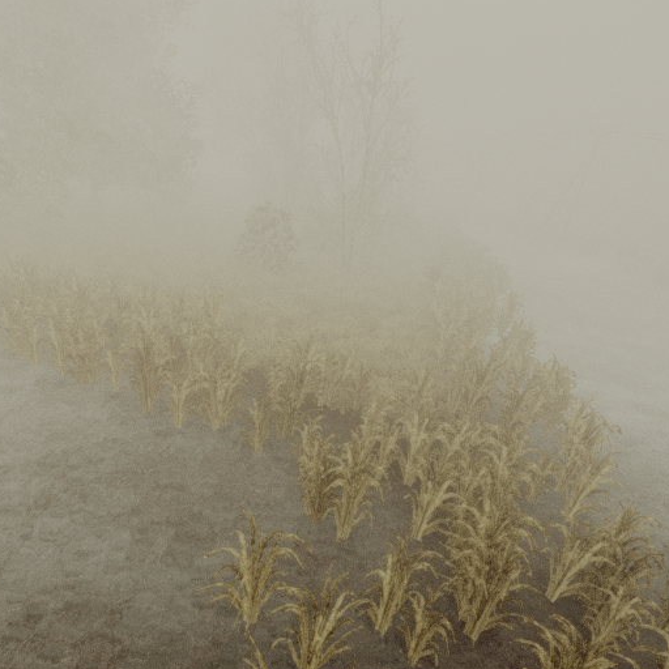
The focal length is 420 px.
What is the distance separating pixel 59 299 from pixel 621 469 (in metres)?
14.7

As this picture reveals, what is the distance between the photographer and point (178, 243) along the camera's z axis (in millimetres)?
21025

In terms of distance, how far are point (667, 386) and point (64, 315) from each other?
19.9 meters

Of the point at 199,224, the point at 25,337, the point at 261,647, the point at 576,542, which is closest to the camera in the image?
the point at 261,647

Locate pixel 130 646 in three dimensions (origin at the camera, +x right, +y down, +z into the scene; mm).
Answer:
(-2495, 3794, 4857)

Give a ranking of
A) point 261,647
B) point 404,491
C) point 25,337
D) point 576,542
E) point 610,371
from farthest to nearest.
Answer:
point 610,371
point 25,337
point 404,491
point 576,542
point 261,647

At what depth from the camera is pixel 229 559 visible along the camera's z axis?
20.2 ft

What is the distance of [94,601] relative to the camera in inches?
207

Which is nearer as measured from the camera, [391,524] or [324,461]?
[324,461]

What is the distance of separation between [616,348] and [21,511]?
871 inches

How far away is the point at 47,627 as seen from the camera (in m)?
4.87

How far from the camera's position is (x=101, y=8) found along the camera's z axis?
68.3ft

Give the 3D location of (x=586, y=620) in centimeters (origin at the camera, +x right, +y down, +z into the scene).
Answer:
(372, 425, 623)

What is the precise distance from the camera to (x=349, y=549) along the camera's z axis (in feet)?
22.0

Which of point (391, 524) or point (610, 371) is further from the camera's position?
point (610, 371)

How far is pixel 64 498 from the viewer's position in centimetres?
661

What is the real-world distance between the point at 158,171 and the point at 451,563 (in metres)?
24.9

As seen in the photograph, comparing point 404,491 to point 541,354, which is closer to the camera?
point 404,491

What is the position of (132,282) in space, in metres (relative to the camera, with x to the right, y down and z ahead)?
(-7.57, -1.92, 15.39)

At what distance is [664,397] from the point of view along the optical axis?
15.0 m
